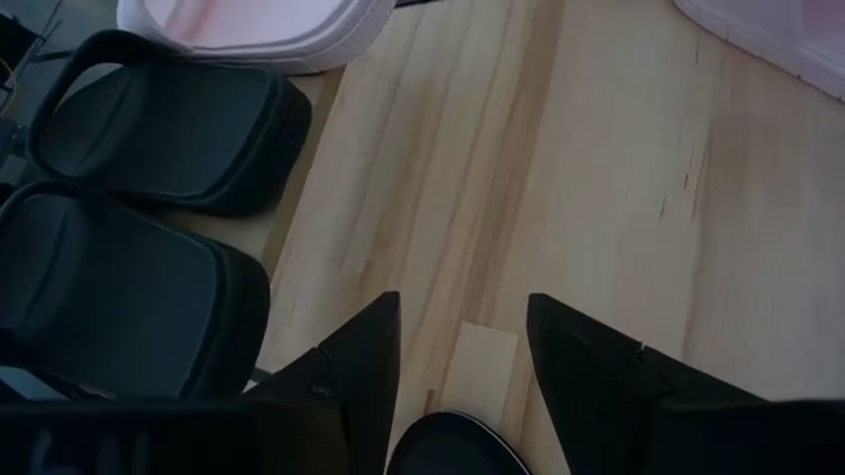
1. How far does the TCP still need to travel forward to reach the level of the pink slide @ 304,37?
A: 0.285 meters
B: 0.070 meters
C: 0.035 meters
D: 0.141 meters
D
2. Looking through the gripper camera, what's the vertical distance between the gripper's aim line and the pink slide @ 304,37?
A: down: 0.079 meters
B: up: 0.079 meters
B
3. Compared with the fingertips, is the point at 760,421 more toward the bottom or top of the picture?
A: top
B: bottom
B
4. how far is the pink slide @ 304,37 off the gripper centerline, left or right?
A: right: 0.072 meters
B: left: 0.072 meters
B
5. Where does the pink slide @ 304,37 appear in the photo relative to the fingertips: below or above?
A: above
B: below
A
